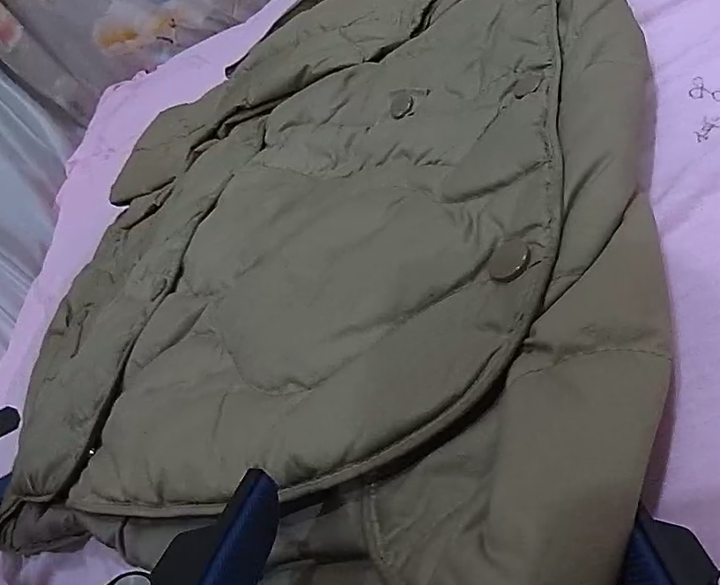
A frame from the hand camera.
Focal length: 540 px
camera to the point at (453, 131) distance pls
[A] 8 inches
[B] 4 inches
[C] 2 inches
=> [A]
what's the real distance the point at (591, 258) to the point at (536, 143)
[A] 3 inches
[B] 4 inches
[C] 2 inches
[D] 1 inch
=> [C]
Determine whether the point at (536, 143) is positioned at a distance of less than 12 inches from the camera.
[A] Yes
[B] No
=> [A]
